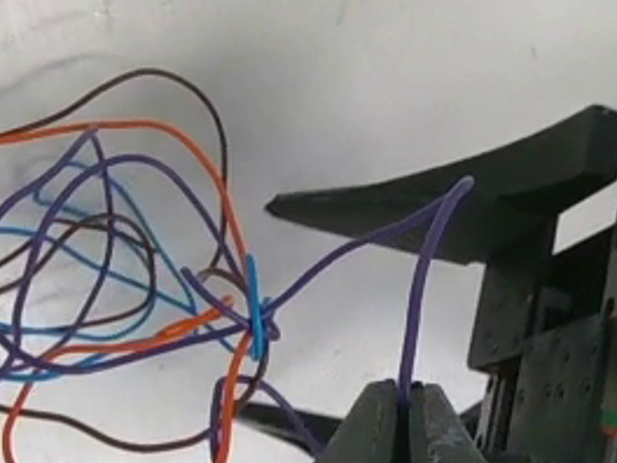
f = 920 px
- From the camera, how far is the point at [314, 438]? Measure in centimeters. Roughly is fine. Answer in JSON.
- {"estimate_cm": 28}
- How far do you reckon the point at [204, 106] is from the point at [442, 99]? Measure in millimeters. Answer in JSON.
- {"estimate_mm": 118}
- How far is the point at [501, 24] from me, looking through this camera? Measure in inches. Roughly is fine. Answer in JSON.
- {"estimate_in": 16}
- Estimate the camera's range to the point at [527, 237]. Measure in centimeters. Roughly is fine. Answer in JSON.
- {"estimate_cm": 29}
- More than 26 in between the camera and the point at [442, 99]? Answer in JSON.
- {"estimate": false}
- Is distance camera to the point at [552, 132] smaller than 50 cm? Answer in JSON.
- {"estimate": true}
